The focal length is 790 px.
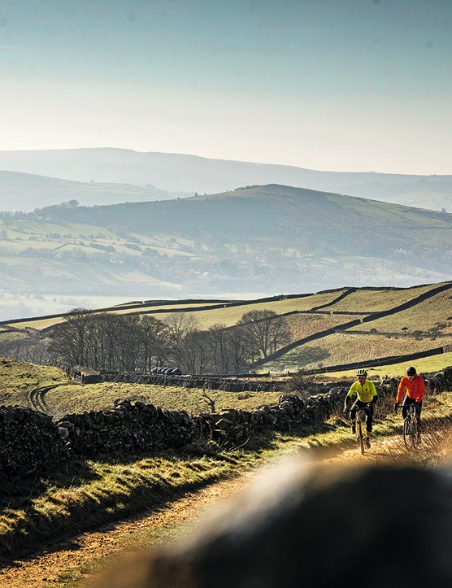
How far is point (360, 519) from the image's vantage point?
562 inches

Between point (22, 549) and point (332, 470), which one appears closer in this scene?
point (22, 549)

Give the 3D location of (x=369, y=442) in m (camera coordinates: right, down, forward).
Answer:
(3.98, 4.13, 21.88)

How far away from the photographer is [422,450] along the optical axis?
20.7 m

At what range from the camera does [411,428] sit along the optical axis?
22125 mm

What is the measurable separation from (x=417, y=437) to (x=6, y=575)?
44.4ft

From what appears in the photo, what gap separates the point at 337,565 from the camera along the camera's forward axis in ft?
39.5

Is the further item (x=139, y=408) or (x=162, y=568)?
(x=139, y=408)

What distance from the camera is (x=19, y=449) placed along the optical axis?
15945mm

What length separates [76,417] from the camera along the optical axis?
18.1 metres

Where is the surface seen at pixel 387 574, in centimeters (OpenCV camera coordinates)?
(238, 414, 1163)

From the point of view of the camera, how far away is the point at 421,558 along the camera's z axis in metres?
12.2

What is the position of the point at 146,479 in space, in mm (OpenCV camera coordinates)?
(-1699, 3973, 16906)

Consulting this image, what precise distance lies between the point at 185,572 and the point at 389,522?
4055 millimetres

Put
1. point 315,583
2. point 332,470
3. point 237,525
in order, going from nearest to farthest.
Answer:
1. point 315,583
2. point 237,525
3. point 332,470

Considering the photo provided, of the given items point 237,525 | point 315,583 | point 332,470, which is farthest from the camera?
point 332,470

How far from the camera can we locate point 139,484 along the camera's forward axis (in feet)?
54.2

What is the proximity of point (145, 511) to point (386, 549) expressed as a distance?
16.4ft

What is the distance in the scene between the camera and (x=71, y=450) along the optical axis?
58.1 ft

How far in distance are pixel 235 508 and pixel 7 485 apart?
440 centimetres

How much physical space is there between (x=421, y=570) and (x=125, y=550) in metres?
4.74

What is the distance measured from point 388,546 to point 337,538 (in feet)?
2.97

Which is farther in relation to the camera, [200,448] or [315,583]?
[200,448]
